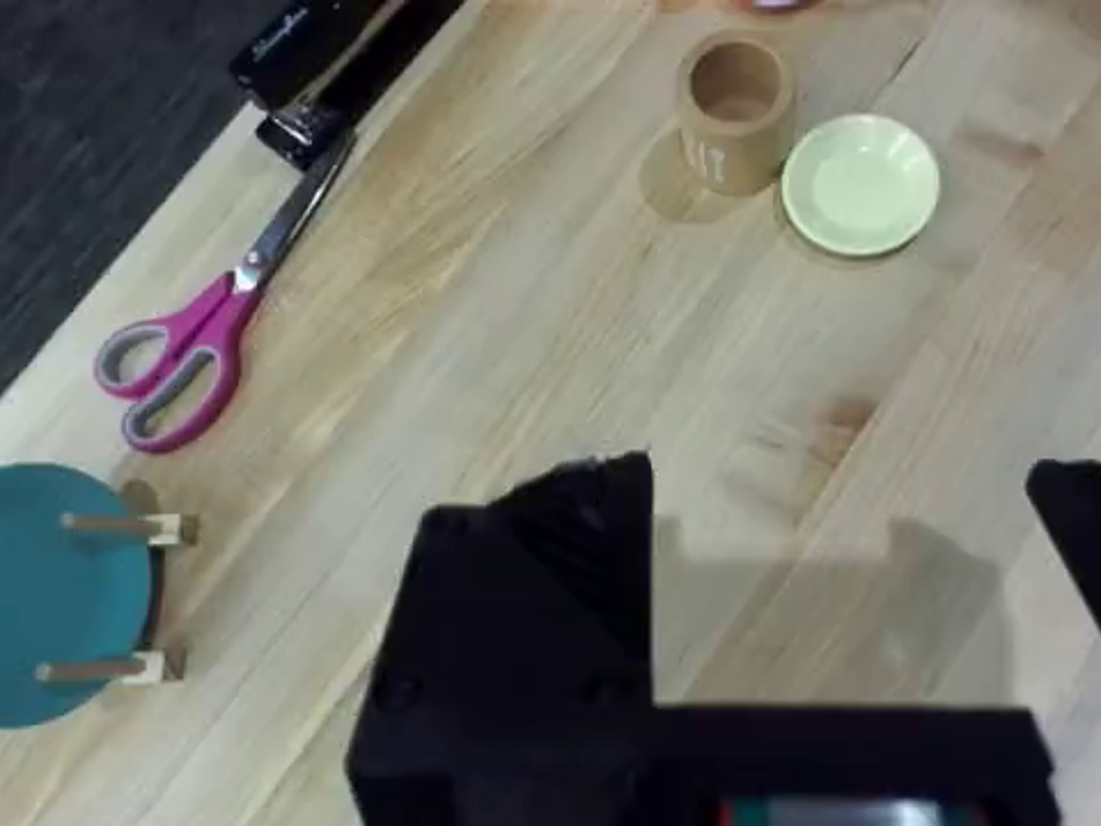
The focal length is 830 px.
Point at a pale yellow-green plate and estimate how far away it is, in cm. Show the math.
Pixel: (861, 186)
Opposite edges: (792, 152), (928, 219)
Size in pixels = √((928 − 792)² + (219 − 152)²) = 152 px
Physical size ≈ 7.8 cm
Depth = focal length × physical size ÷ size in pixels = 830 × 7.8 ÷ 152 = 42.6 cm
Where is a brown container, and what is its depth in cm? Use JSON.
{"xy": [735, 92], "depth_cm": 43.1}
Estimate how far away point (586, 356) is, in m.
0.44
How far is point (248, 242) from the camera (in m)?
0.47
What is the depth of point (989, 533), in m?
0.39
